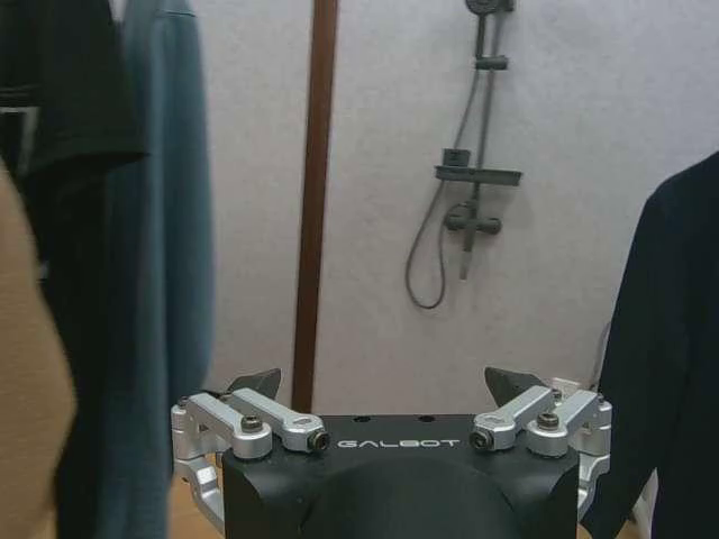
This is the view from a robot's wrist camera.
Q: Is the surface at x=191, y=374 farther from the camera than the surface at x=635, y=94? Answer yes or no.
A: no
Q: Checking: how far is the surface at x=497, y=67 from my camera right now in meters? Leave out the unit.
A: 1.42
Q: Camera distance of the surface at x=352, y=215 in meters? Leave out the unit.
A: 1.70
